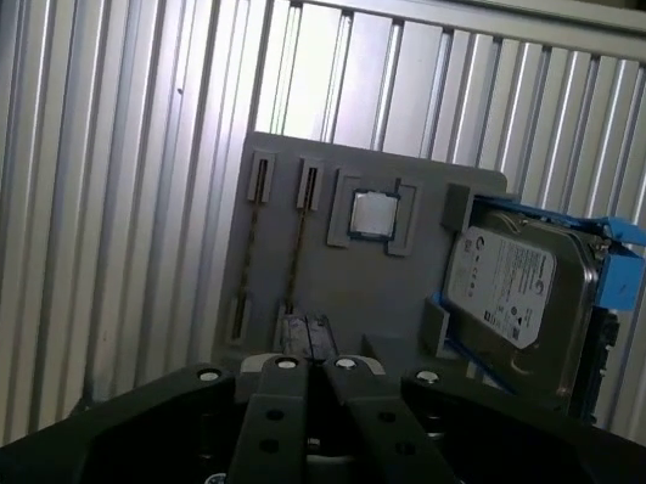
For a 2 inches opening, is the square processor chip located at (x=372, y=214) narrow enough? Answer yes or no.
Yes.
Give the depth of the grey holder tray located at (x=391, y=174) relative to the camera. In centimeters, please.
36.4 centimeters.
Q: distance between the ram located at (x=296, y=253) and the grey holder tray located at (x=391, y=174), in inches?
3.7 inches.
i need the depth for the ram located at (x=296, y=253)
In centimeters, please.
36.6 centimeters.
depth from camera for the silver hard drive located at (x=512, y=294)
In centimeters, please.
28.6 centimeters.
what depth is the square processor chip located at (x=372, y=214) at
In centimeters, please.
35.8 centimeters.
